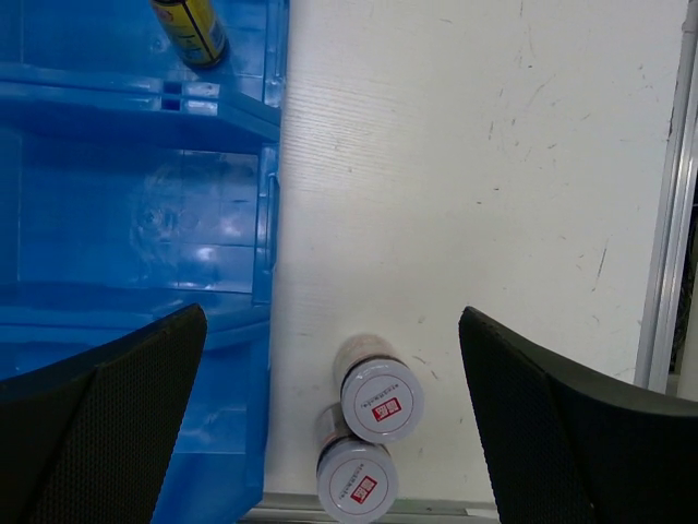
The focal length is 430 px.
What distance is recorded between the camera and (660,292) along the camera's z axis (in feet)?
1.43

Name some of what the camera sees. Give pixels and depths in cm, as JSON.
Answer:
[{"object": "metal rail", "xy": [664, 250], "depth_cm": 43.4}, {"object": "white-capped bottles", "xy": [370, 437], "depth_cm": 31.4}]

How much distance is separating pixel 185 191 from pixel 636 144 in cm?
43.8

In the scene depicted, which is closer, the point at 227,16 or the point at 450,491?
the point at 227,16

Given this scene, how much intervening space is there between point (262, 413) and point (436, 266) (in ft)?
0.67

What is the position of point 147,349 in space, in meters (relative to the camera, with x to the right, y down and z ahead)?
(-0.051, 0.021, 0.107)

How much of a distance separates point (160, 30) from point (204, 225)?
17.3 centimetres

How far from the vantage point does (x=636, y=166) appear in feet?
1.39

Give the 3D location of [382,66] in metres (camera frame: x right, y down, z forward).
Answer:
(0.030, -0.187, 0.392)

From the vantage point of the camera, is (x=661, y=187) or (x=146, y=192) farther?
(x=661, y=187)

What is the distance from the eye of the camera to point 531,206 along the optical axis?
0.42m

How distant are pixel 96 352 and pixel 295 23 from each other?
0.37 metres

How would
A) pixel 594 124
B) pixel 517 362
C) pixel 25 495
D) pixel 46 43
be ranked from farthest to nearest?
pixel 594 124, pixel 46 43, pixel 517 362, pixel 25 495

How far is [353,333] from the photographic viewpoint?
1.330 ft

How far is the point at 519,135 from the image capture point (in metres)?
0.41

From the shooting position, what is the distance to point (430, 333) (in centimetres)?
41.3

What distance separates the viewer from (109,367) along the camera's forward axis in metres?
0.09

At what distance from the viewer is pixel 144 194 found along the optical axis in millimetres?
375
